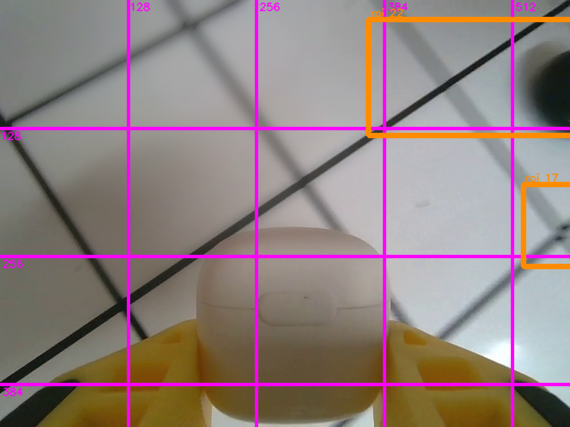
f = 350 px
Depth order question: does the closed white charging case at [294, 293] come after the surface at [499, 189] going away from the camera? No.
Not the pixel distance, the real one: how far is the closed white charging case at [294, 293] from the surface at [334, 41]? The distance of the closed white charging case at [294, 293] from the surface at [334, 41] is about 162 millimetres.
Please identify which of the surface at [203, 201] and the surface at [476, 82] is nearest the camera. Looking at the surface at [203, 201] and the surface at [476, 82], the camera sits closer to the surface at [203, 201].
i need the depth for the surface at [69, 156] The depth of the surface at [69, 156] is 162 millimetres.
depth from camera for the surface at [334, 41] The range from the camera to the surface at [334, 41] is 188 millimetres.
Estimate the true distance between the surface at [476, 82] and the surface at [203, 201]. The actual distance between the surface at [476, 82] and the surface at [203, 201] is close to 163 millimetres.
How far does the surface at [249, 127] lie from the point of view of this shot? The z-distance from the camera to the surface at [249, 127] is 174 millimetres.
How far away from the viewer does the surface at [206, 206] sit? The estimated depth of the surface at [206, 206] from the camera is 166 millimetres.
